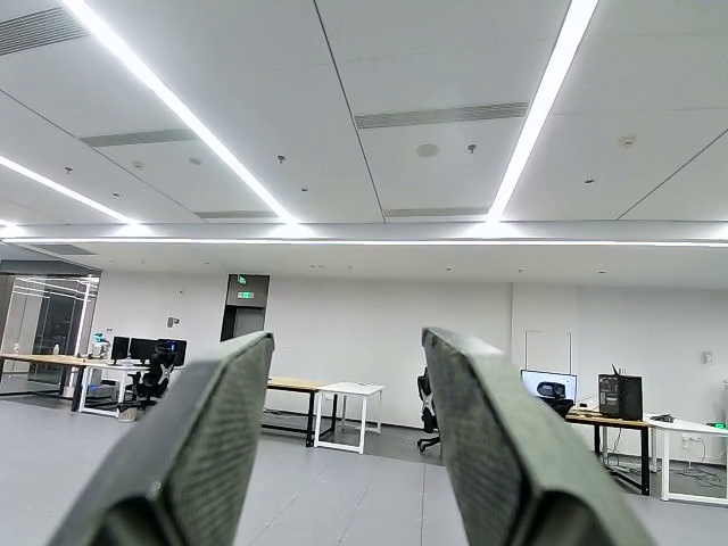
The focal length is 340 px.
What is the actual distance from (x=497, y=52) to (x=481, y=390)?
2054mm

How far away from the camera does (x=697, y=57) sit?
1548 mm

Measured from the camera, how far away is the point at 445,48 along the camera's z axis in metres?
1.614

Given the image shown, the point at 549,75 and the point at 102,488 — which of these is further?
the point at 549,75

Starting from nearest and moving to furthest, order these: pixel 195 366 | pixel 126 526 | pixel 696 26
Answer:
pixel 126 526 < pixel 195 366 < pixel 696 26

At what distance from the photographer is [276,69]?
70.99 inches

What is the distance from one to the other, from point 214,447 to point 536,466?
0.185ft

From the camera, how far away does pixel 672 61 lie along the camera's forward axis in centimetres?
159.0

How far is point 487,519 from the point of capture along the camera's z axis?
2.51 inches

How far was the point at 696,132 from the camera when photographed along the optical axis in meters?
2.006

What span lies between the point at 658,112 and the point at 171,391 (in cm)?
272.9

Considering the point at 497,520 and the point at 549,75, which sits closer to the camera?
the point at 497,520

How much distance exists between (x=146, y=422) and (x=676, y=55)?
2.419 metres

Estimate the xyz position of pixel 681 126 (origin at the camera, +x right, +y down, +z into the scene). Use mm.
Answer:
(1881, -1030, 1977)

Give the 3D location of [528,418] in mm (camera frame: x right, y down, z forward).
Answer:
(32, 21, 65)

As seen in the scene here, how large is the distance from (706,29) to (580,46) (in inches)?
19.48

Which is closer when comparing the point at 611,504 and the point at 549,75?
the point at 611,504

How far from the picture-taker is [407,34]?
5.129 ft

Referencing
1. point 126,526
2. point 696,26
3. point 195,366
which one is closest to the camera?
point 126,526

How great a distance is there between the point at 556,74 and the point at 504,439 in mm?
2223

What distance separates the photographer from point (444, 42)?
1.588 m

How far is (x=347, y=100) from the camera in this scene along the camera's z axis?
1976 mm

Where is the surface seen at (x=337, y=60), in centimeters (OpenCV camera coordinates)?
(-10.1, -122.0, 173.2)
